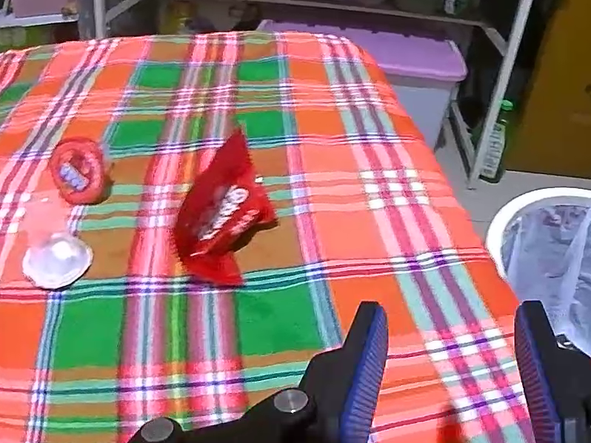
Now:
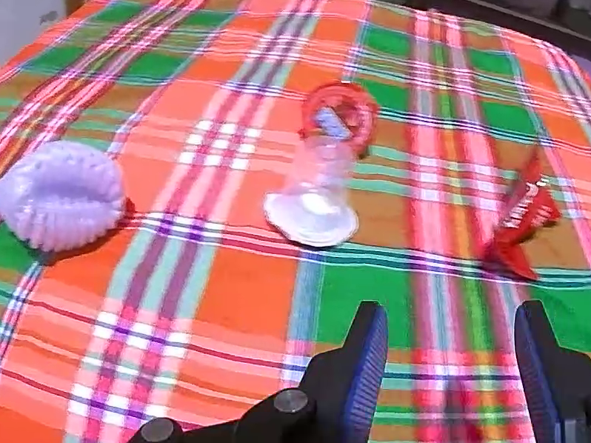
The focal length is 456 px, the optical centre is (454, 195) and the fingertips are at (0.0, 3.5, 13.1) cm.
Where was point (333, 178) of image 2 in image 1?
[77, 224]
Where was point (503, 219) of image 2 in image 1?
[203, 232]
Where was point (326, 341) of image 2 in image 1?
[61, 366]
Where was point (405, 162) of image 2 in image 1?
[141, 194]
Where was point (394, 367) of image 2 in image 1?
[103, 383]
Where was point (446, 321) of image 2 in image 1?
[149, 337]
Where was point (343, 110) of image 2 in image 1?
[76, 162]
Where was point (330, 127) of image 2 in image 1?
[72, 179]
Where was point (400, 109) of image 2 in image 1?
[152, 142]
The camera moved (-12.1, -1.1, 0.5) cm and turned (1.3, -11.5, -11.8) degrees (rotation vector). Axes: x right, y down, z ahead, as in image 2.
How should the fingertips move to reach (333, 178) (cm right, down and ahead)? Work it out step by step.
Match in image 1: (77, 224)
Lens distortion: too large to triangulate
Depth ≈ 25.3 cm
Right of the camera ≈ -6.9 cm
Down from the camera ≈ -0.9 cm
From the fingertips = (right, down, depth) - fingertips = (-6.9, -0.9, 25.3) - (0.0, 3.5, 13.1) = (-6.9, -4.4, 12.2) cm
Would closing now pinch that exact spot? no
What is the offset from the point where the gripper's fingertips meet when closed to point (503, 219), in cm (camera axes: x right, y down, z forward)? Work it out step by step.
Match in image 1: (203, 232)
Lens distortion: too large to triangulate
Depth ≈ 24.7 cm
Right of the camera = (x - centre x) * depth / focal length = (503 - 454) * 24.7 / 456 = 2.7 cm
Down from the camera = (y - centre y) * depth / focal length = (219 - 195) * 24.7 / 456 = 1.3 cm
From the fingertips = (right, down, depth) - fingertips = (2.7, 1.3, 24.7) - (0.0, 3.5, 13.1) = (2.7, -2.2, 11.6) cm
Would closing now pinch that exact spot? no
